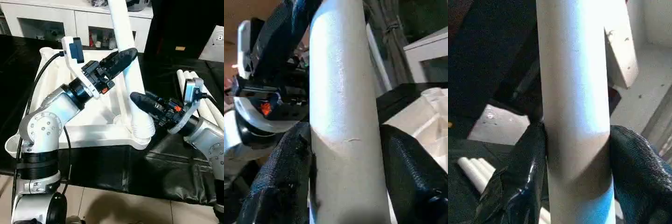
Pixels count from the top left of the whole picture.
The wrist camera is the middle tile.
Question: what is distance of the tube near column 341, row 112 to the camera
Reply in plain English.
Answer: Maybe 9.1 centimeters.

Question: How far does the camera sit from point column 328, row 26? Reply in plain English.
Answer: Roughly 10.6 centimeters.

Question: Say the depth of point column 405, row 143. Reply in plain English.
Answer: 8.2 centimeters or so.

Question: Give me the depth of point column 319, row 78. Reply in plain English.
Answer: 10.2 centimeters or so.

Question: Camera-to-point column 363, row 170 range? Reply in plain English.
Answer: Its depth is about 8.3 centimeters.

Question: Depth reading at point column 350, row 190? Reply in plain English.
Answer: Depth: 7.9 centimeters.

Question: Compute the depth of point column 338, row 168 in camera coordinates. Reply in plain English.
Answer: That's 8.2 centimeters.

Question: distance from camera to point column 341, row 77? Reply in plain English.
Answer: Maybe 9.7 centimeters.

